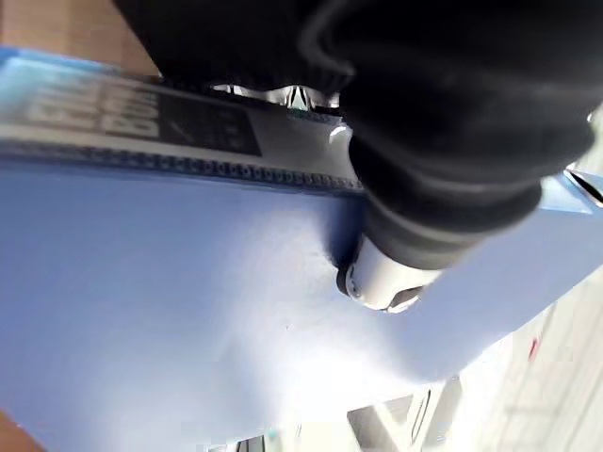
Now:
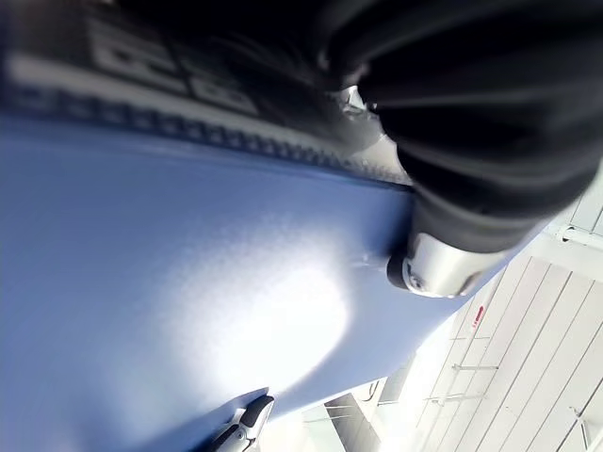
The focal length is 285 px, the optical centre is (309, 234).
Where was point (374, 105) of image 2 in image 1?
on the gripper
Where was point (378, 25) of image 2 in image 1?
on the gripper
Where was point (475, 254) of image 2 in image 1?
on the gripper
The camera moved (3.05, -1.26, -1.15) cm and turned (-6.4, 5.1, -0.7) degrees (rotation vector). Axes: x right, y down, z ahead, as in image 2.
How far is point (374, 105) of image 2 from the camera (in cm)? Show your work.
Same point in image 1: it moves with the camera, so can't triangulate
Depth ≈ 6.4 cm
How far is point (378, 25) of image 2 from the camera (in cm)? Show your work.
Same point in image 1: it moves with the camera, so can't triangulate
Depth ≈ 4.8 cm
